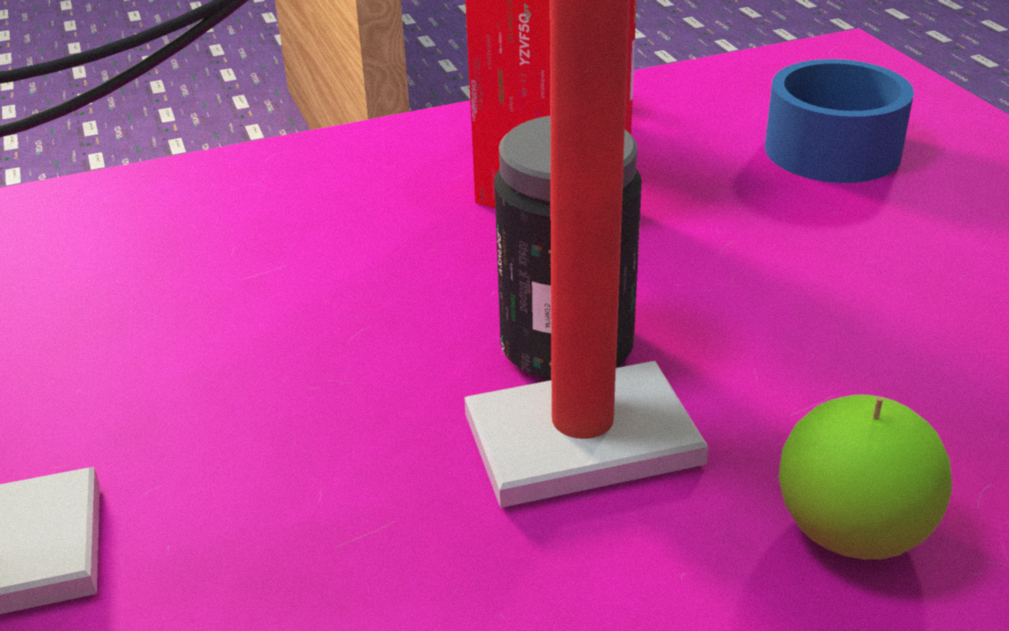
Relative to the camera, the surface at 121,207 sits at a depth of 758 mm.
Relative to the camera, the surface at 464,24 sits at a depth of 2812 mm.
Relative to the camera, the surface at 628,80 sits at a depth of 682 mm.
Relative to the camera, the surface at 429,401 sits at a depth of 586 mm.
